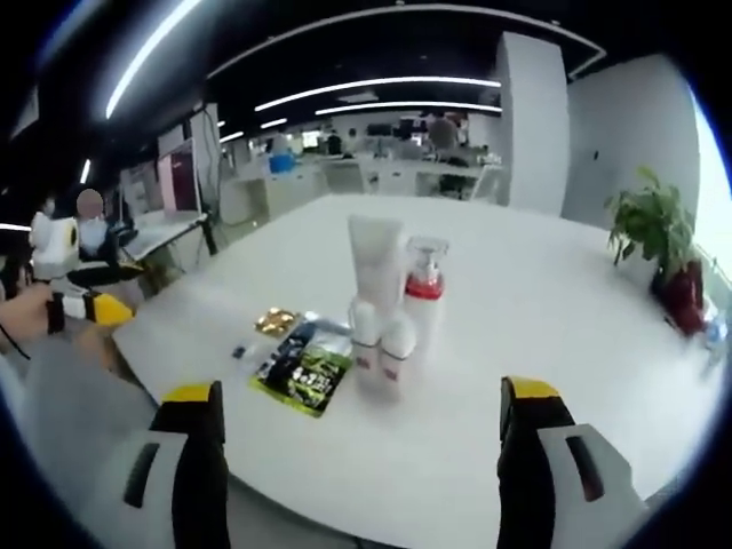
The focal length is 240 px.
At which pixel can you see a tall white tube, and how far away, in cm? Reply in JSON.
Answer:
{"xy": [374, 262], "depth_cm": 24.2}

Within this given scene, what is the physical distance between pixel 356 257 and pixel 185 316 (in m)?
0.416

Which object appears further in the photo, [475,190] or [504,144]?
[504,144]

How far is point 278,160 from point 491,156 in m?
3.831

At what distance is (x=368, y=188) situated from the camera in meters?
2.060

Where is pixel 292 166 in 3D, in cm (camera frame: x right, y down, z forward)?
(-93.8, -149.4, 295.8)

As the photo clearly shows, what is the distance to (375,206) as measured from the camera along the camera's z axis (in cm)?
98.3

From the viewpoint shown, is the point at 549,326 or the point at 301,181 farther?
the point at 301,181

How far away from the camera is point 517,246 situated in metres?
0.590

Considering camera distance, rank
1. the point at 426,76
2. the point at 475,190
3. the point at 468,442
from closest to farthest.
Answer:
the point at 468,442
the point at 475,190
the point at 426,76

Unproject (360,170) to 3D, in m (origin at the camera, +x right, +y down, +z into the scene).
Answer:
(-0.006, -0.912, 1.958)

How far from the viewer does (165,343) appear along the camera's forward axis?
0.338 m

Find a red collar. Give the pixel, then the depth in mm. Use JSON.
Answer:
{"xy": [423, 289], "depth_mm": 225}

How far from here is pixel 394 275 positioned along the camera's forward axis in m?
0.241

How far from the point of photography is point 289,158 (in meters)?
2.874

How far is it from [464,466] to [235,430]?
25.8 centimetres

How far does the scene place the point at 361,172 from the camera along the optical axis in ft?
6.422

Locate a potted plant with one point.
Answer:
(653, 223)

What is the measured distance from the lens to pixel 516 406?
0.069 metres

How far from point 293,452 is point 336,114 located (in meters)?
5.322
